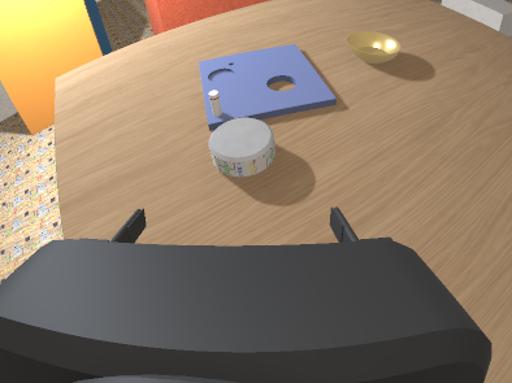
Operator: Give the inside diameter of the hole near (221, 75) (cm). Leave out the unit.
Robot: 4.9
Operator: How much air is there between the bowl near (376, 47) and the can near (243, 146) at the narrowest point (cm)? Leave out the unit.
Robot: 26.3
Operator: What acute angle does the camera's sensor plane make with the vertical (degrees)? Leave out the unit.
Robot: 51
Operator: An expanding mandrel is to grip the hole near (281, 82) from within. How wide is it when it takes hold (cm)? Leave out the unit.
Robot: 5.1
